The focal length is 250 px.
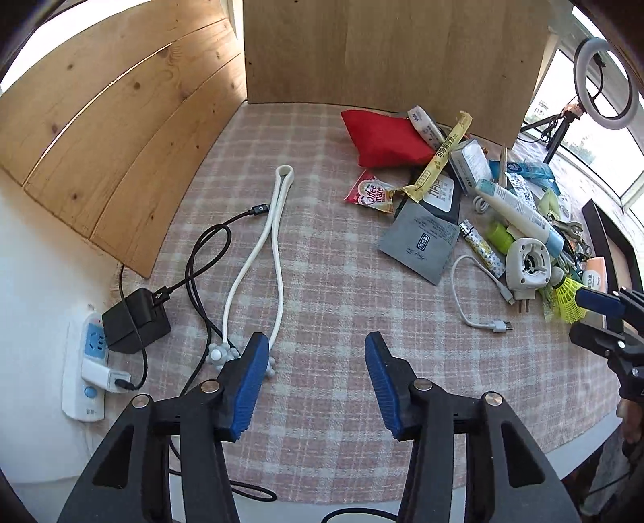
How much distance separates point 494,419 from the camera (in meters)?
0.052

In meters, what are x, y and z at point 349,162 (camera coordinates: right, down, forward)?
(0.041, -0.143, 0.298)

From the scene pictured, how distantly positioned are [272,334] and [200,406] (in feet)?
0.461

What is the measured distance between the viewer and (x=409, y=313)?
0.221 meters

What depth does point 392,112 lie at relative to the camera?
366 mm

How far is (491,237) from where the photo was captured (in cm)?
24.6

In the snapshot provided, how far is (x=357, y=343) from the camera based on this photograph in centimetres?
20.9

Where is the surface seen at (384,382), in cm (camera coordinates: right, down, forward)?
(2.4, 4.0, 8.2)

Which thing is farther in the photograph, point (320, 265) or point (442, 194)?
point (442, 194)

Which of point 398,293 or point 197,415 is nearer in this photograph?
point 197,415

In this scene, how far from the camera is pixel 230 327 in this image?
21.2 cm

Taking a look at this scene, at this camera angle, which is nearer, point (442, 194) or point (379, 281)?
point (379, 281)

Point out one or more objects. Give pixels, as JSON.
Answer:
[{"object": "looped white cord", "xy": [274, 258]}]

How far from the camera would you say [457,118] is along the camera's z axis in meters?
0.344

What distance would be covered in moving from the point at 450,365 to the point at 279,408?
0.162 metres

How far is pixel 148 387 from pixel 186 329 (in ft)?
0.249

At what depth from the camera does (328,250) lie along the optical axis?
0.245m

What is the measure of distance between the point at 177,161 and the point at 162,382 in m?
0.255
